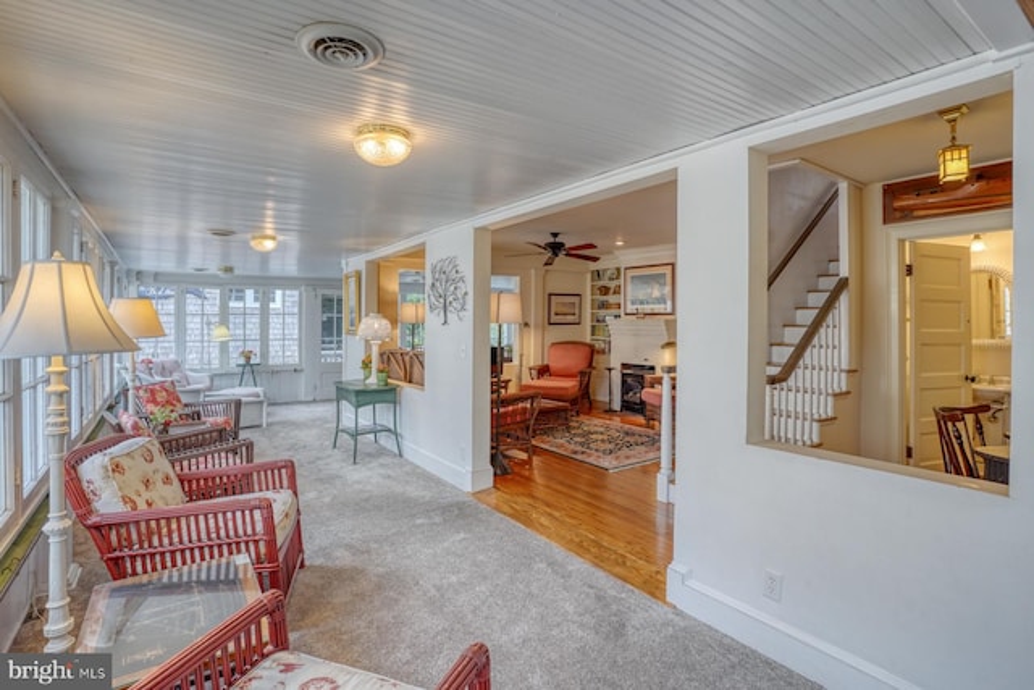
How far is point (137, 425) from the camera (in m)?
3.15
